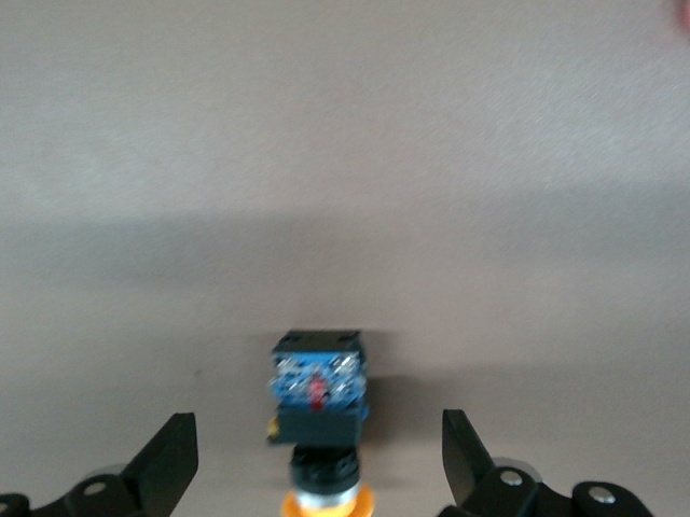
What depth does the camera see the surface at (58, 63) at (cm)? Tell me briefly.
Answer: The camera is 17.0 cm from the surface at (58, 63).
Checking: how far is the surface at (81, 308) from my camera right now (cm)? Tell me briefly.
Answer: Around 18.8 cm.
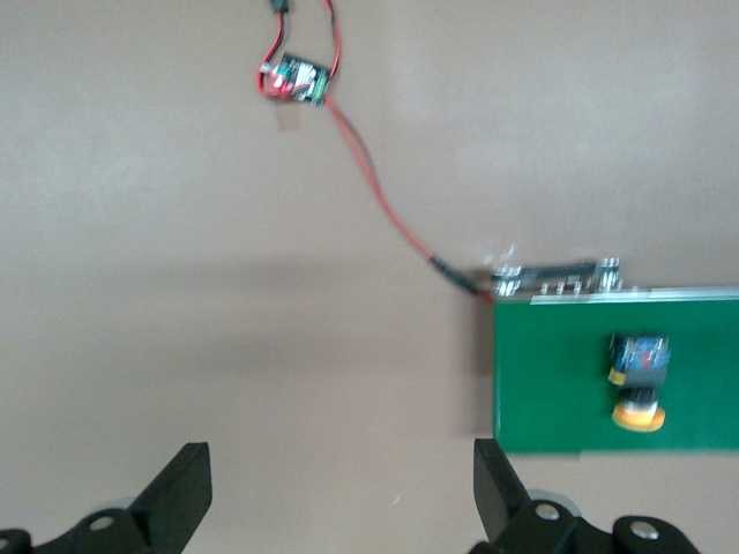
What depth does the camera see the surface at (628, 24) at (cm)? Tell me briefly.
Answer: The camera is 40.6 cm from the surface at (628, 24).
Checking: how far is the surface at (301, 414) from my camera right now (cm)? Tell me briefly.
Answer: Around 50.4 cm.
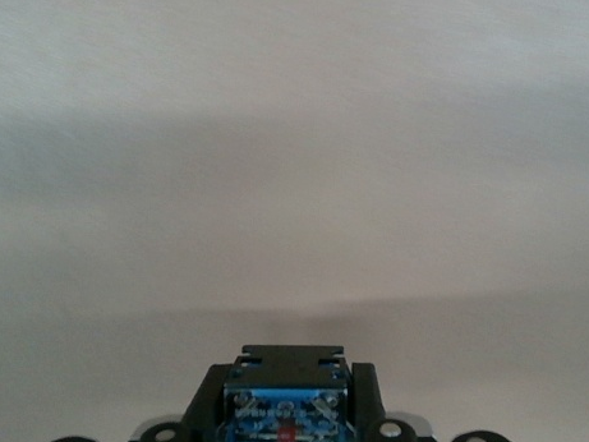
What depth does the camera see the surface at (515, 316) at (cm)? Tell me briefly.
Answer: The camera is 19.6 cm from the surface at (515, 316).
Checking: how far is the surface at (486, 212) from my camera right now (cm)? Tell me briefly.
Answer: Around 18.6 cm.
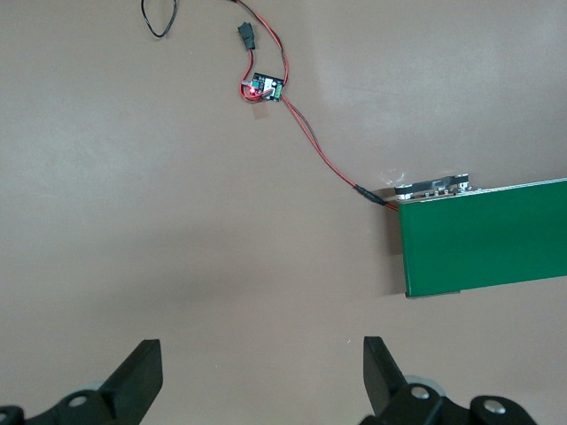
What depth does the camera see the surface at (102, 267) at (cm)? Tell me briefly.
Answer: The camera is 61.1 cm from the surface at (102, 267).
Checking: how far is the surface at (34, 248) from my camera right now (cm)? Tell me briefly.
Answer: Around 60.7 cm.
